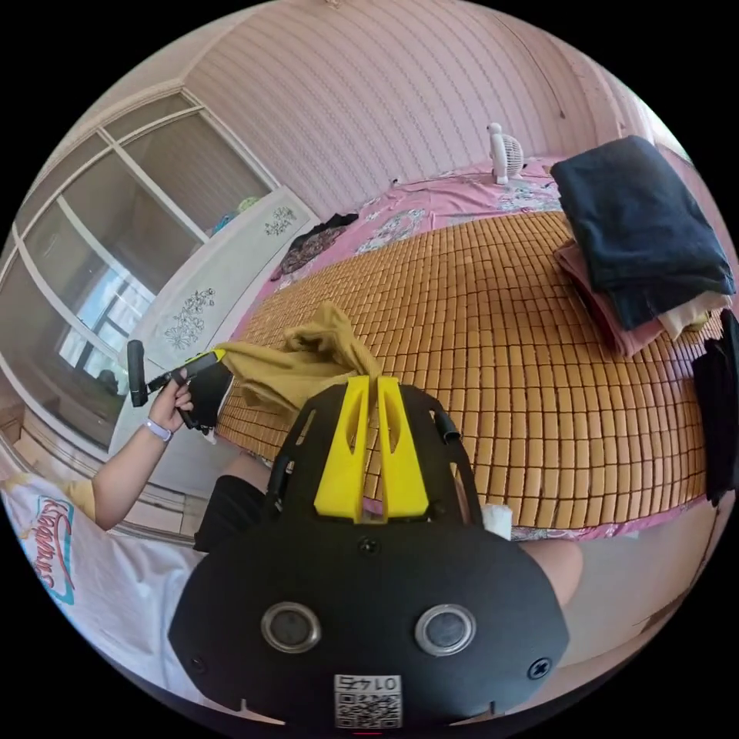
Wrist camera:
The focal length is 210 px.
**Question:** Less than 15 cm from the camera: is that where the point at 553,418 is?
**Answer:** no

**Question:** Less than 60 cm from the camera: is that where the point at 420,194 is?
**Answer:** no

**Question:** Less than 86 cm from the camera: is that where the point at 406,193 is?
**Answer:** no

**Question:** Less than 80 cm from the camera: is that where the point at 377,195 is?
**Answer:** no

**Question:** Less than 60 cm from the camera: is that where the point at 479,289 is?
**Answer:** yes

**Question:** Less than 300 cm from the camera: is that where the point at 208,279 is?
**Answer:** yes

